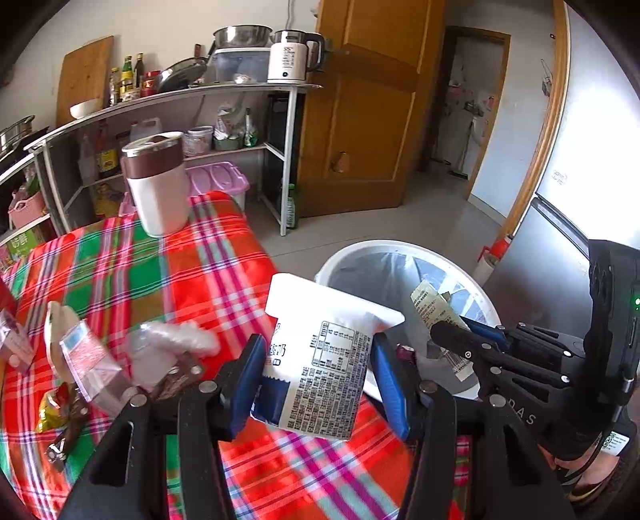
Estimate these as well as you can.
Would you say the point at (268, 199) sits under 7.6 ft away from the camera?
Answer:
Yes
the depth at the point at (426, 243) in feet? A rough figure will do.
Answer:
4 ft
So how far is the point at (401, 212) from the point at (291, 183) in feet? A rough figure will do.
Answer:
3 ft
